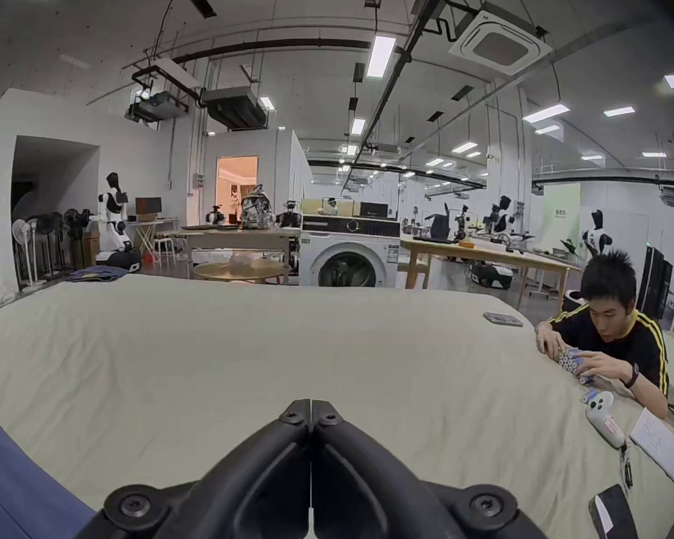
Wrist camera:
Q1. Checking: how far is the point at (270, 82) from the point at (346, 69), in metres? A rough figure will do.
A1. about 2.3m

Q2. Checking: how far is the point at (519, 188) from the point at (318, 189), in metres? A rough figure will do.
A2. about 6.3m

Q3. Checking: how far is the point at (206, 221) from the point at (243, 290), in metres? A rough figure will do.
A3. about 3.1m

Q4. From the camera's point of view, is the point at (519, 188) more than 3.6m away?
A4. yes

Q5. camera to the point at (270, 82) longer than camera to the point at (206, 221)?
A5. yes

